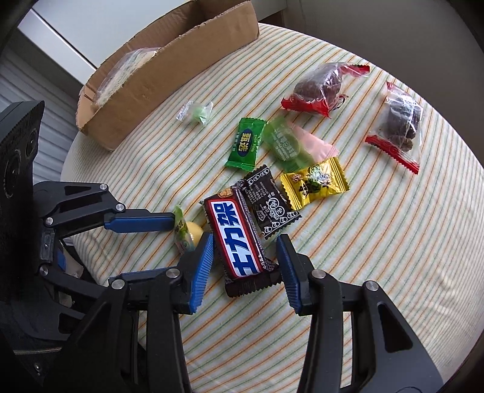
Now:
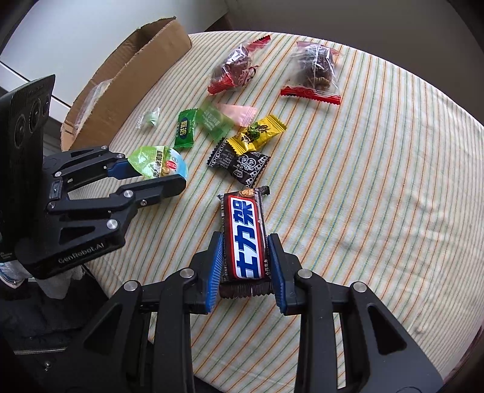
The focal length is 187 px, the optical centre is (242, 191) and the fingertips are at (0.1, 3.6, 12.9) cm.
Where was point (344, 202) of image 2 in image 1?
[393, 274]
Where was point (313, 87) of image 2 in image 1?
[400, 147]
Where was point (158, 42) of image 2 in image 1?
[224, 22]
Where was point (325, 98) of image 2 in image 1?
[406, 162]
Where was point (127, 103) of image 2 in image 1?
[169, 82]
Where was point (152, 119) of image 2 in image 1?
[200, 115]
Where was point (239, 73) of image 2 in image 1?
[331, 99]
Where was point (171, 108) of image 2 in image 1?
[228, 107]
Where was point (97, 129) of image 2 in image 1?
[125, 108]
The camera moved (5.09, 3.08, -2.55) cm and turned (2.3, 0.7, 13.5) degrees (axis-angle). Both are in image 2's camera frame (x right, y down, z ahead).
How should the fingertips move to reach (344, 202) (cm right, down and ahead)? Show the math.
Same point in image 1: (393, 274)
Lens distortion: too large to triangulate
Estimated depth: about 12.0 cm
Right of the camera: about 7.3 cm
Down from the camera: about 0.8 cm
From the fingertips = (right, down, depth) - fingertips = (7.3, 0.8, 12.0) - (0.1, 3.6, 12.9) = (7.2, -2.8, -0.9) cm
Between the fingers? no
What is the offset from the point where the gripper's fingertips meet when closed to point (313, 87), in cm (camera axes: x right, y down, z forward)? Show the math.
Same point in image 1: (400, 147)
Lens distortion: too large to triangulate
Estimated depth: about 13.5 cm
Right of the camera: about 6.2 cm
Down from the camera: about -9.0 cm
From the fingertips = (right, down, depth) - fingertips = (6.2, -9.0, 13.5) - (0.1, 3.6, 12.9) = (6.1, -12.6, 0.6) cm
Between the fingers? no
